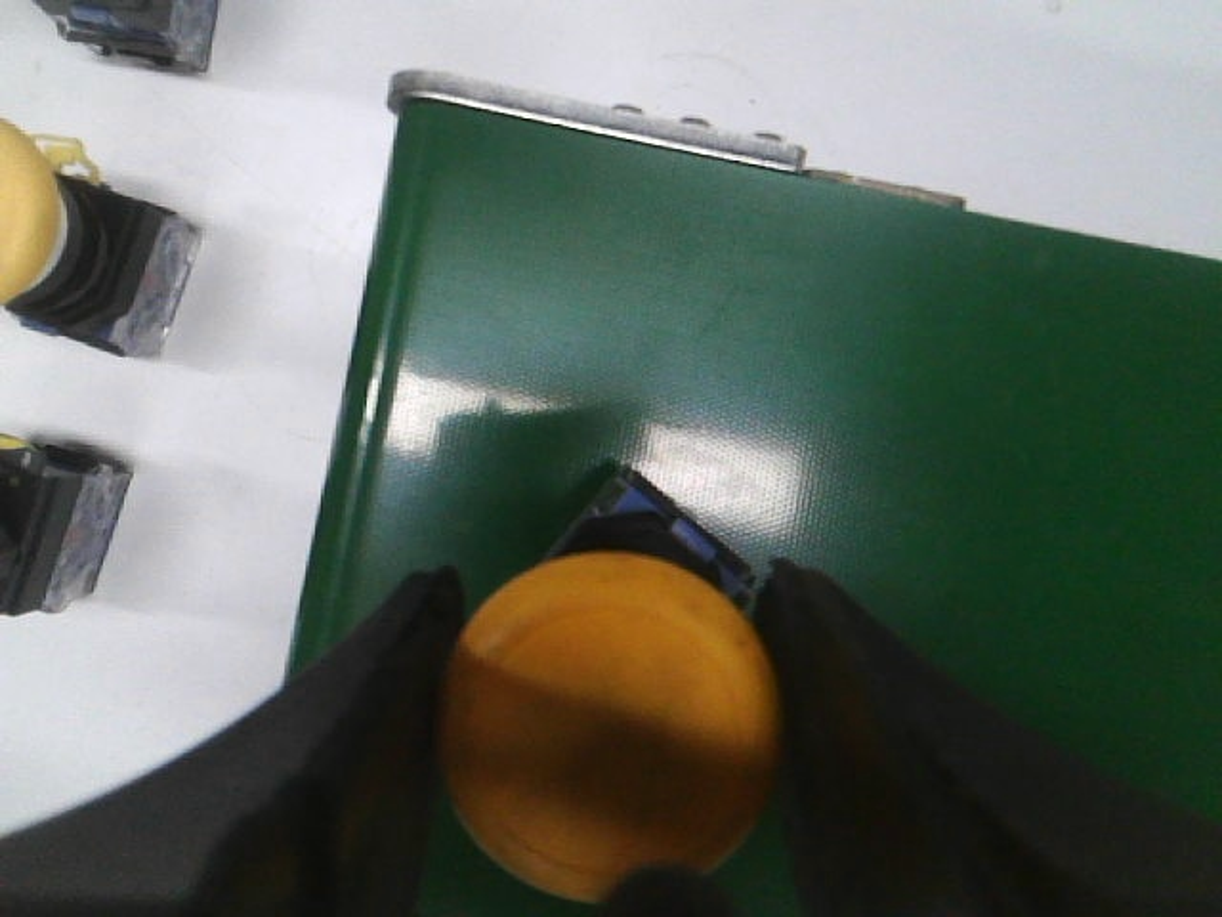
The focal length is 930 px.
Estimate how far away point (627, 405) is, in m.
0.180
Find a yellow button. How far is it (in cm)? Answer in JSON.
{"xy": [613, 721], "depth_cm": 10.2}
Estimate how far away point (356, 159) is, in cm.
24.6
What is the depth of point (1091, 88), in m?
0.257
